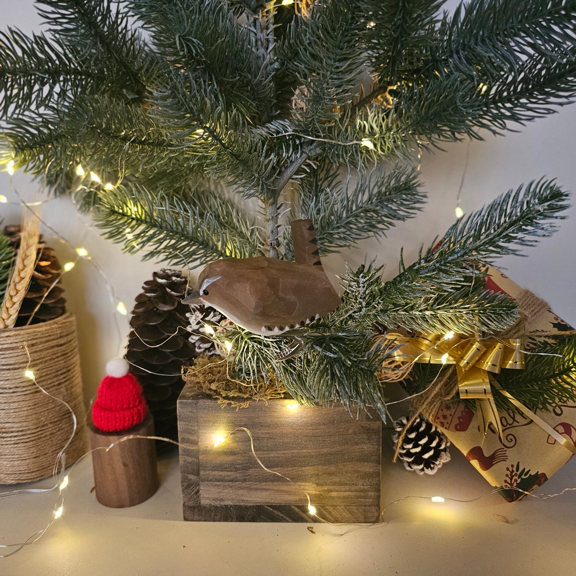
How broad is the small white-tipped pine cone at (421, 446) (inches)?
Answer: 1.3 inches
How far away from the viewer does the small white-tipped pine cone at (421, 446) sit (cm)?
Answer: 44.5 centimetres
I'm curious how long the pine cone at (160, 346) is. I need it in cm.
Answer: 12.6 centimetres
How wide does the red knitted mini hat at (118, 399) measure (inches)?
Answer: 1.2 inches
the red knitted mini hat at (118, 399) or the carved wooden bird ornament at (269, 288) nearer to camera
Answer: the carved wooden bird ornament
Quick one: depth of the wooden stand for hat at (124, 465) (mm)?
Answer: 416 millimetres
